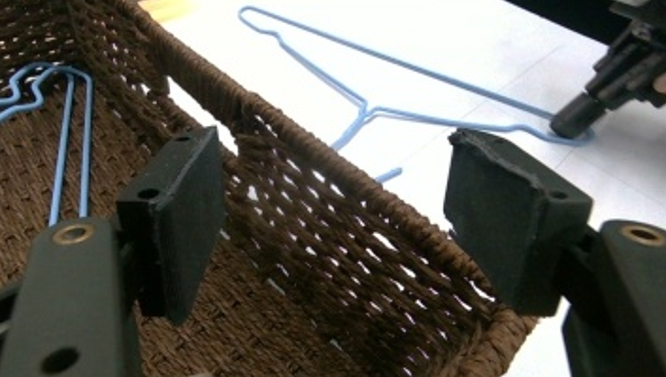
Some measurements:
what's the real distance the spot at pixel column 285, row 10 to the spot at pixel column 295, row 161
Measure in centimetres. My estimate is 36.5cm.
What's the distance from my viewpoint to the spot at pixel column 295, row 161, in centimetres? 18.8cm.
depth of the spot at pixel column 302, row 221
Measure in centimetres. The camera is 20.1cm from the spot at pixel column 302, row 221.
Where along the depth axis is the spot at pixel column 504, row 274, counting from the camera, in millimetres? About 92mm from the camera.
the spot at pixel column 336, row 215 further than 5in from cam Yes
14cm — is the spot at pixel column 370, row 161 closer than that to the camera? No
